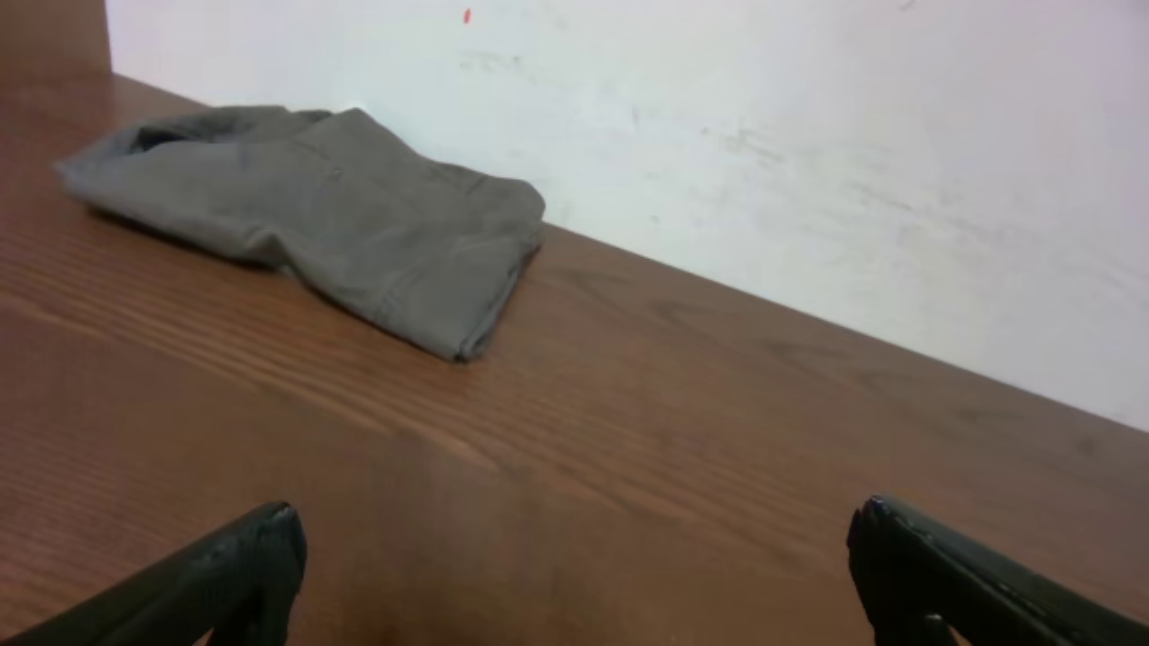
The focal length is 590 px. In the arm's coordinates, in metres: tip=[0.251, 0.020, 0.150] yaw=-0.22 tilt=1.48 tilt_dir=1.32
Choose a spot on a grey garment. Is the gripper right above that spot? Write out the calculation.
Grey garment: at (297, 191)
Where the gripper would land: below the picture
Offset right in the picture ≈ -0.174 m
Offset up in the picture ≈ 0.349 m
Picture right, in the arm's axes = (cos(yaw), sin(yaw)) = (cos(-0.22), sin(-0.22)) = (0.976, -0.218)
Picture up, in the arm's axes = (-sin(yaw), cos(yaw)) = (0.218, 0.976)
Move = offset right × picture right + offset up × picture up = -0.174 × (0.976, -0.218) + 0.349 × (0.218, 0.976) = (-0.094, 0.379) m
New position = tip + move = (0.251, 0.020) + (-0.094, 0.379) = (0.157, 0.399) m
Distance to move = √((-0.094)² + 0.379²) = 0.390 m
Lined up (within 0.02 m)? 0.390 ≥ 0.02, so no
